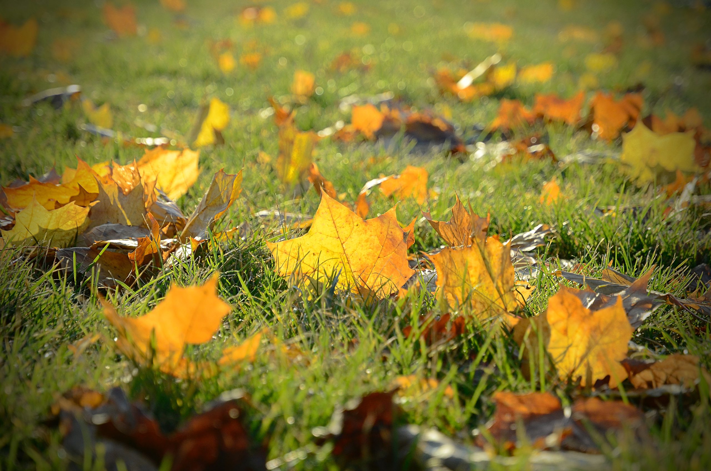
Q: depth of the leaf lying flat on grass at pixel 348,251
Answer in centimeters. No need to be exact.
A: 51
